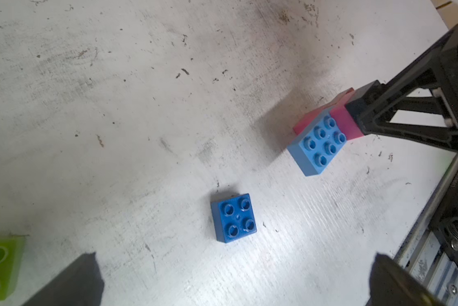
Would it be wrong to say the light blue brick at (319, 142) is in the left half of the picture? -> yes
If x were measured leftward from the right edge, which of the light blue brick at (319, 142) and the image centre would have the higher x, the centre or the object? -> the centre
